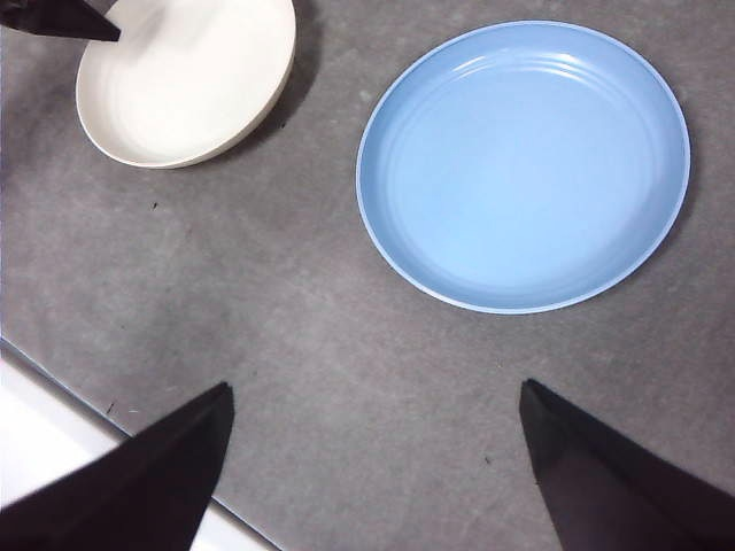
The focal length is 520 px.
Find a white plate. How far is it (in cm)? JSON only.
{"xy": [183, 82], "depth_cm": 44.1}
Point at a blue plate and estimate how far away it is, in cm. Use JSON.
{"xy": [523, 160], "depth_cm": 34.2}
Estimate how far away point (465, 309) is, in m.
0.33
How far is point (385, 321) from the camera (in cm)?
34.0
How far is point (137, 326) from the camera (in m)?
0.39
